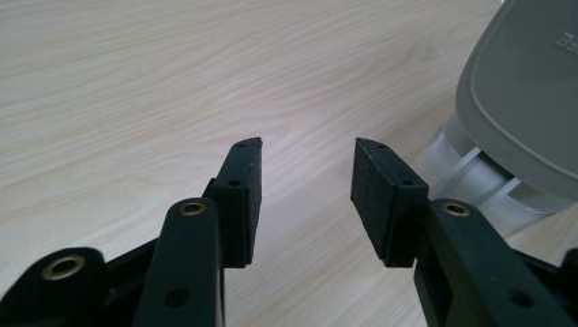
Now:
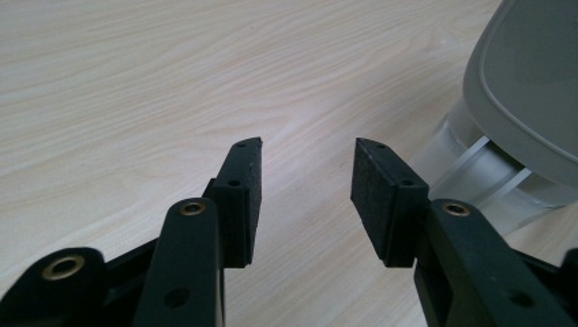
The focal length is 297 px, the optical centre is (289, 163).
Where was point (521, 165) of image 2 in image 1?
[511, 175]
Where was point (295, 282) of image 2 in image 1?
[296, 287]
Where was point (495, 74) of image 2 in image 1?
[485, 89]
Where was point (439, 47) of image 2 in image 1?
[436, 57]
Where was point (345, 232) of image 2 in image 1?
[345, 238]
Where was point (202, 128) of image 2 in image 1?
[206, 137]
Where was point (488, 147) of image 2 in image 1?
[480, 157]
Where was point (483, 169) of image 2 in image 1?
[476, 178]
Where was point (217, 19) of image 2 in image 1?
[220, 31]
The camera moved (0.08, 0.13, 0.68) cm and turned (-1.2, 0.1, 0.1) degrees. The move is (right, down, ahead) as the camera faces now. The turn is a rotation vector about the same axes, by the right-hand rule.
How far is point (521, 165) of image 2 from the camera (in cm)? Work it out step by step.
Match in image 1: (511, 175)
Lens distortion: small
With the camera's turn undone = (511, 175) rotated by (1.2, -0.1, -0.1) degrees = (510, 168)
Disparity in x = 510 − 521 = -11 px
Pixels from centre = 510 − 289 = 221 px
Depth = (focal length × move right − pixels from centre × move ahead) ÷ disparity = (297 × 0.08 − 221 × 0.68) ÷ (-11) = (23.76 − 150.28) ÷ (-11) = -126.52 ÷ (-11) = 11.5 cm
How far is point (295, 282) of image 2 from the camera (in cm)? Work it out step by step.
Match in image 1: (296, 287)
Lens distortion: small
With the camera's turn undone = (296, 287) rotated by (1.2, -0.1, -0.1) degrees = (296, 280)
Disparity in y = 280 − 282 = -2 px, too small to triangulate
Depth ≈ 17.0 cm
